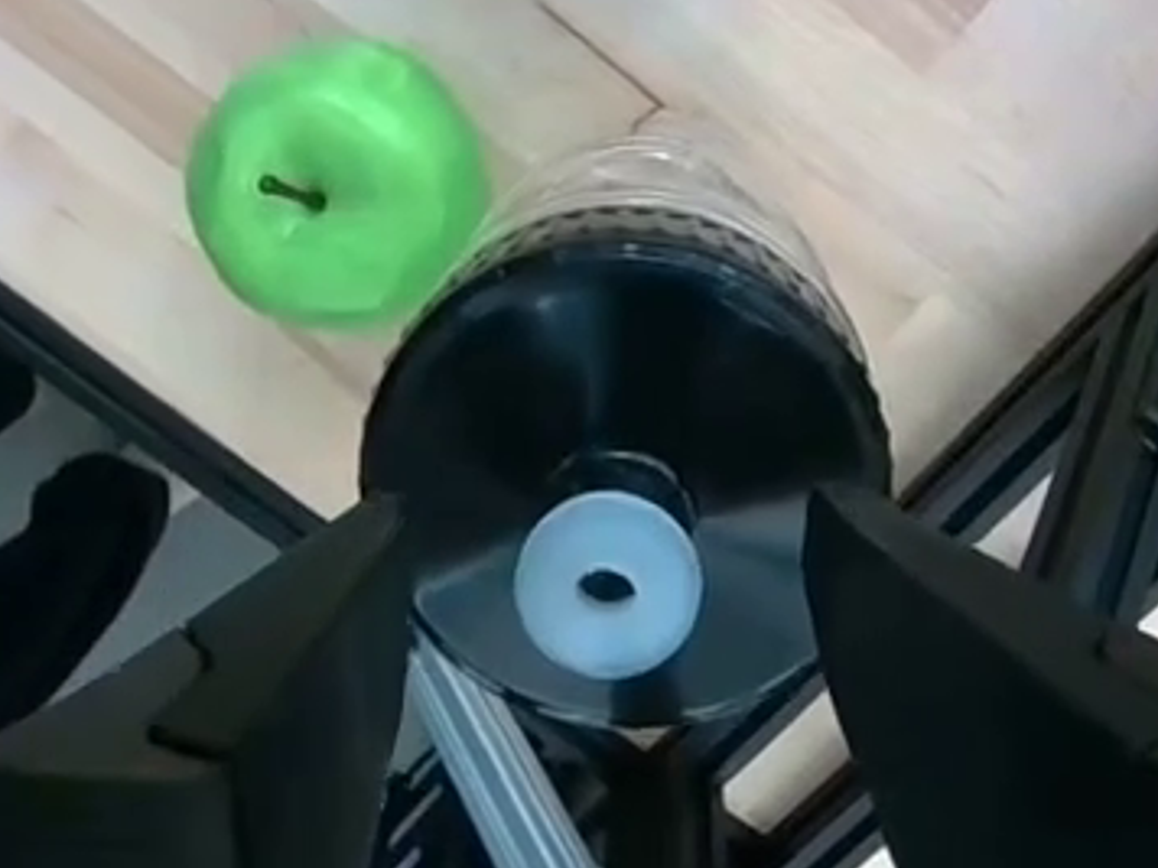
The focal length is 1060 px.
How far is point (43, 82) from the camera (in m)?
0.334
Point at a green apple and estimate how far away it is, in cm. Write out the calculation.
Position in the image: (336, 183)
Edge pixels: (233, 288), (440, 81)
Size in the image = √((440 − 233)² + (288 − 81)²) = 293 px
True size ≈ 7.6 cm
Depth = focal length × true size / size in the image = 1060 × 7.6 / 293 = 27.5 cm
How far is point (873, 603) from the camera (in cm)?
9.3
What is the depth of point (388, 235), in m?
0.264
